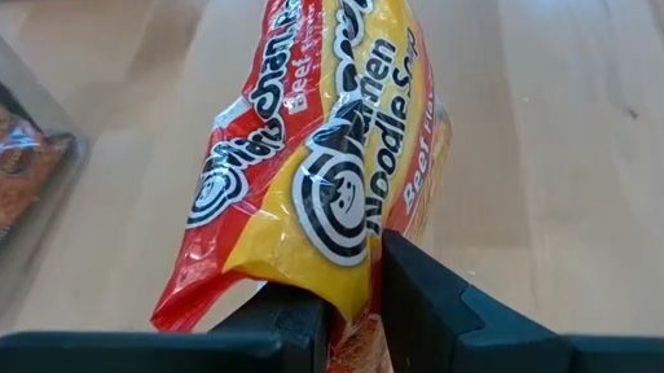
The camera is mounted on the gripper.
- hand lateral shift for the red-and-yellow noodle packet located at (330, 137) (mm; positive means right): -6
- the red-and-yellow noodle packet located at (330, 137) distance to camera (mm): 86
